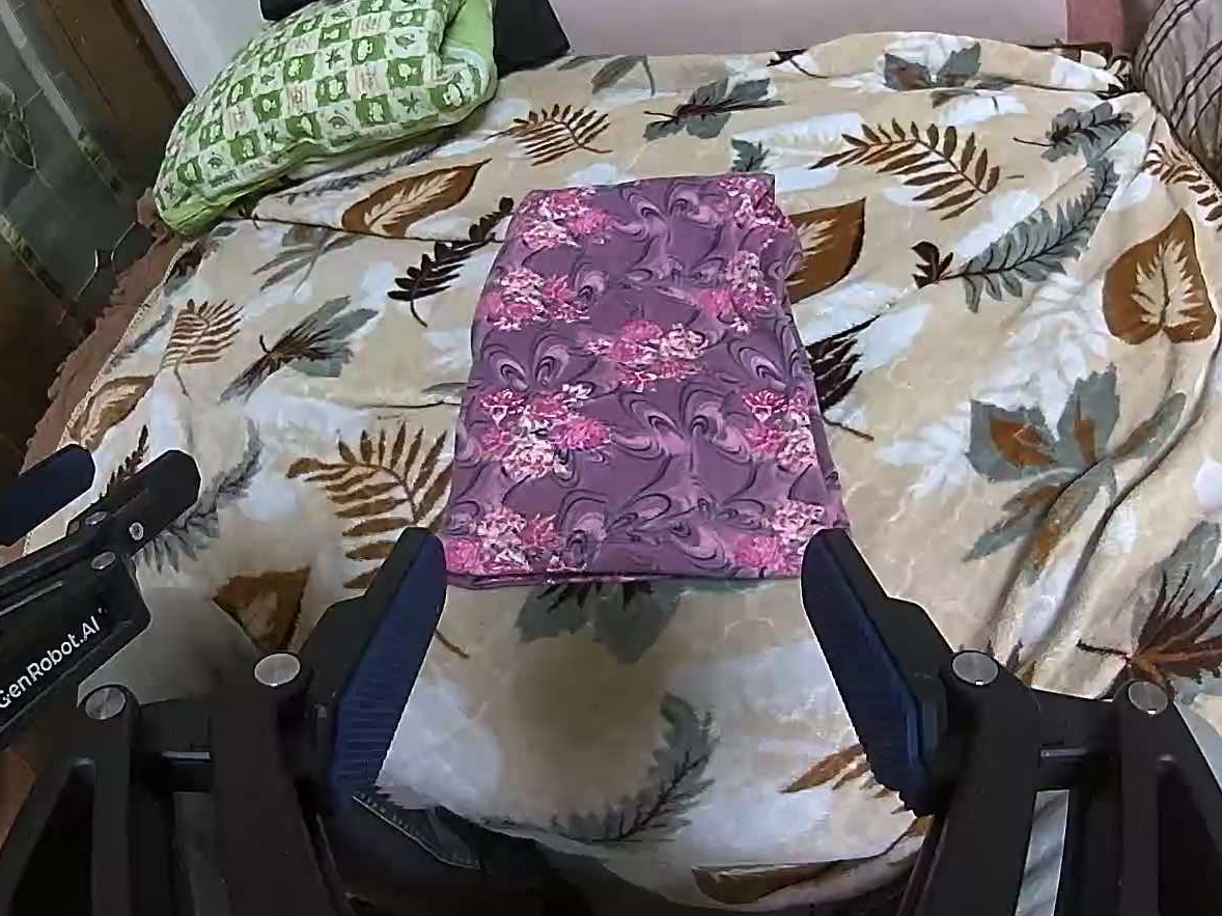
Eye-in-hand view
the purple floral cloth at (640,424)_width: 21 cm
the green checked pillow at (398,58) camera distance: 64 cm
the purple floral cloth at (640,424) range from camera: 35 cm
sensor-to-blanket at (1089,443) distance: 31 cm
